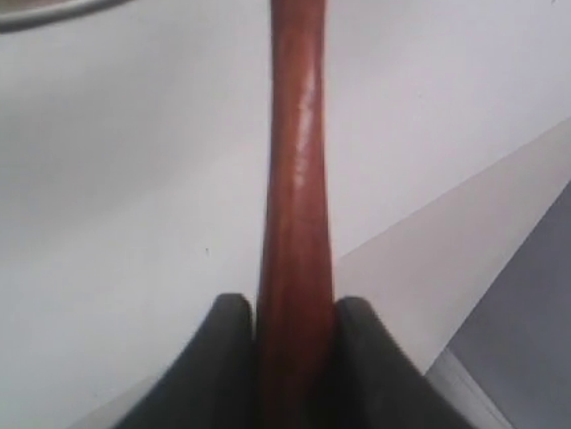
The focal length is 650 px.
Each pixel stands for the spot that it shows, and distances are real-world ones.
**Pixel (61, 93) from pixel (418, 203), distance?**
about 33.4cm

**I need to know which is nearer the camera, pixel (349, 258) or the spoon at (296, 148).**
the spoon at (296, 148)

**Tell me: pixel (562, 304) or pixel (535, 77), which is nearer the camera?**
pixel (535, 77)

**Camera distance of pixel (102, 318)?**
about 33.5cm

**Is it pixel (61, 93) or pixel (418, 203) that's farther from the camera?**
pixel (418, 203)

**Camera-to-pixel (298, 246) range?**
about 10.7cm

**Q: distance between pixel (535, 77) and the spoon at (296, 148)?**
about 40.8cm

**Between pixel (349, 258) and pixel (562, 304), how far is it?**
about 113.3cm

